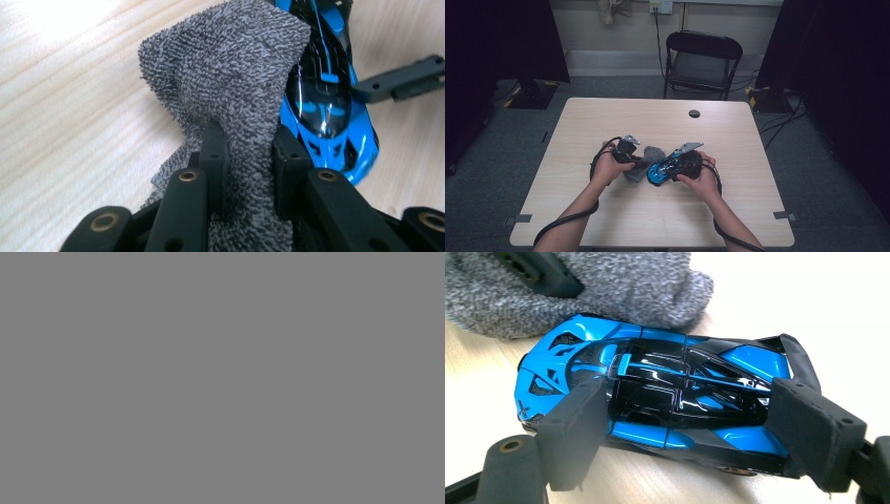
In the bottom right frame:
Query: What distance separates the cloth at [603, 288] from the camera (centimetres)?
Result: Its depth is about 11.6 centimetres.
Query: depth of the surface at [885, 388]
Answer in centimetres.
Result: 14.1 centimetres.
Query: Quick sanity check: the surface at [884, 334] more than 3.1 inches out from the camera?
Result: yes
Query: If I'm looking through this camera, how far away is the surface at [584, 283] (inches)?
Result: I'd say 4.6 inches.
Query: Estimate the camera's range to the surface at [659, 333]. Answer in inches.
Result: 4.8 inches.
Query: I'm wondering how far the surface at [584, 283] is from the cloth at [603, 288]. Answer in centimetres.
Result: The distance is about 1.1 centimetres.
